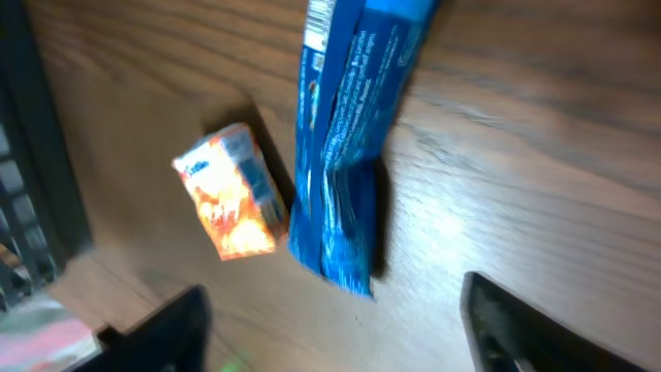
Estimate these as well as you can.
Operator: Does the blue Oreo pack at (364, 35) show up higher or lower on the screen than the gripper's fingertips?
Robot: Higher
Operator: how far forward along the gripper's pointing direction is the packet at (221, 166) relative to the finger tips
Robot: About 10.2 cm
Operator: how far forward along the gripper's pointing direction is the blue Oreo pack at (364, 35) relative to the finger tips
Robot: About 4.7 cm
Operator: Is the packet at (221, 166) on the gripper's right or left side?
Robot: Left
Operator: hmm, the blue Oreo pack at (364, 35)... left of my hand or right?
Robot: Right
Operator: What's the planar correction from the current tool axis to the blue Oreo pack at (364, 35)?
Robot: 1.2 cm to the right, 7.0 cm up
